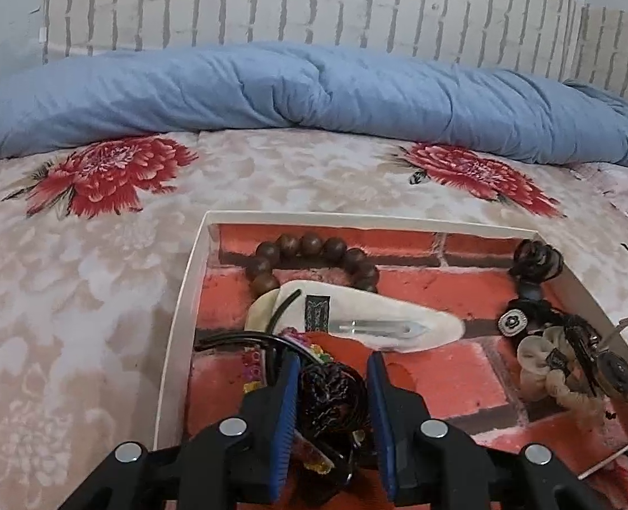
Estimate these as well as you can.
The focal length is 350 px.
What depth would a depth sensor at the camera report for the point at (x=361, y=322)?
7.7 inches
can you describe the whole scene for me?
a shallow white-rimmed box with a red brick pattern inside sits on a floral bed cover, holding a beaded bracelet and a jumble of small accessories. a two-fingered gripper is over a dark bundle at the front of it. behind the box there's a rolled-up light blue quilt and a pale striped backdrop.
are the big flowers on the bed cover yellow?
no, they're red
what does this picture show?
a black gripper with blue pads reaching into a shallow box of beads, hair accessories and other small items on a bed.
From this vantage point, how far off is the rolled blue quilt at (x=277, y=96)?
21.2 inches
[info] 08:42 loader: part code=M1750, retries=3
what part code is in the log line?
the part code is M1750.
